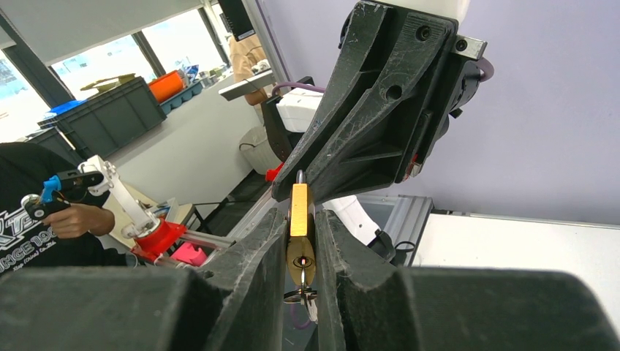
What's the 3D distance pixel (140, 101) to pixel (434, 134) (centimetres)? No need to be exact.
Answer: 225
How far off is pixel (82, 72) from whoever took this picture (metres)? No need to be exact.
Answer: 2.15
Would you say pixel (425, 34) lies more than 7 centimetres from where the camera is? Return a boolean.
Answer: True
